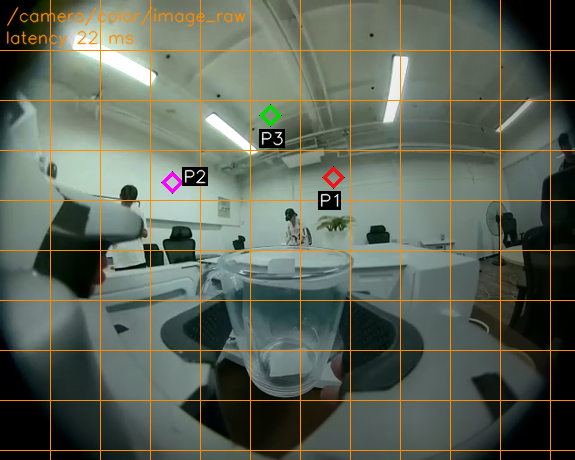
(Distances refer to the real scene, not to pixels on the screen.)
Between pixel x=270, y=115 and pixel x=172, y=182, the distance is 2.7 m.
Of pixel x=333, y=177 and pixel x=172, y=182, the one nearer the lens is pixel x=172, y=182.
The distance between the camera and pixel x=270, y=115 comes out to 2.5 m.
